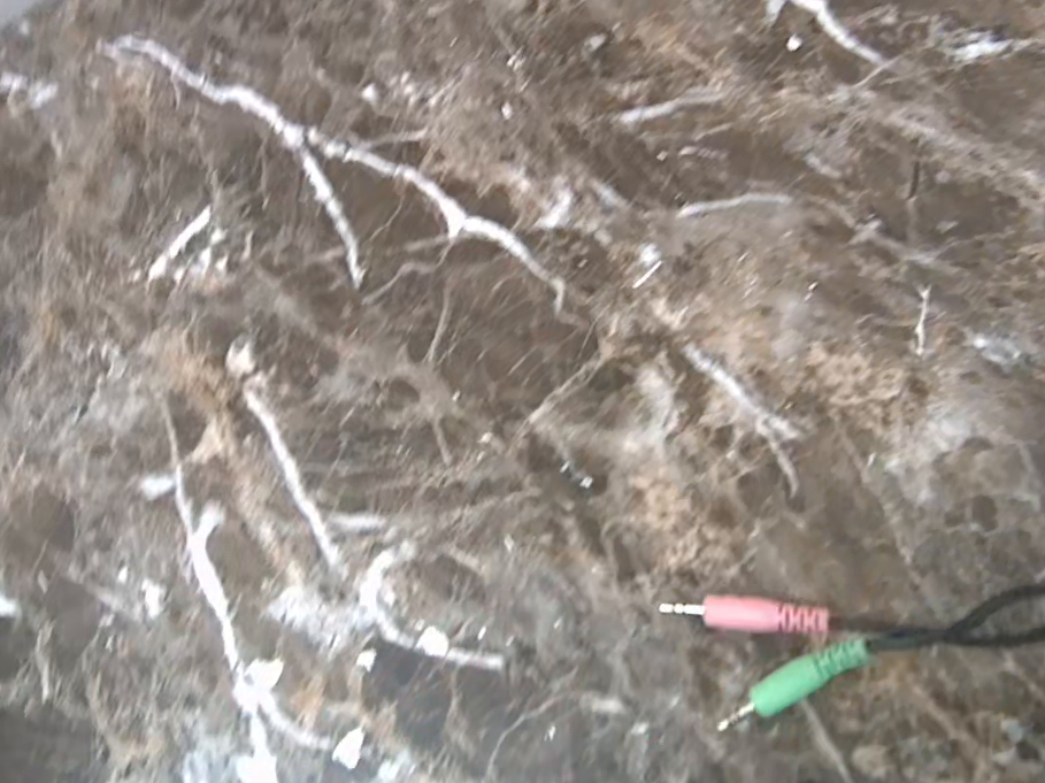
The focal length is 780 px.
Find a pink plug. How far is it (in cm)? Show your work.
Pixel: (730, 612)
Edges: (660, 608), (829, 619)
Span in the image = √((829 − 660)² + (619 − 608)²) = 169 px
Physical span ≈ 4.9 cm
Depth = focal length × physical span ÷ span in the image = 780 × 4.9 ÷ 169 = 22.6 cm
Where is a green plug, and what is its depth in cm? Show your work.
Pixel: (815, 669)
Edges: (719, 724), (866, 641)
Span in the image = √((866 − 719)² + (724 − 641)²) = 169 px
Physical span ≈ 4.7 cm
Depth = focal length × physical span ÷ span in the image = 780 × 4.7 ÷ 169 = 21.7 cm
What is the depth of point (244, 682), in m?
0.26
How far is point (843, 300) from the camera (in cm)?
26.7
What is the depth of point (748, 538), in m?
0.24
